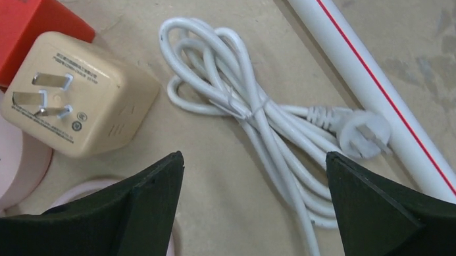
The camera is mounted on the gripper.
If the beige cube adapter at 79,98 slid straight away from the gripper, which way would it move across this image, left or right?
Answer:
left
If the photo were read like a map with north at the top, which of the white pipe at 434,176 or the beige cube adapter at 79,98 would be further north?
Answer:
the beige cube adapter
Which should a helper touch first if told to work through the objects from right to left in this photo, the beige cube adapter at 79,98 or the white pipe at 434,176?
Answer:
the white pipe
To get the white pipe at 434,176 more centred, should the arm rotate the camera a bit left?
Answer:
no
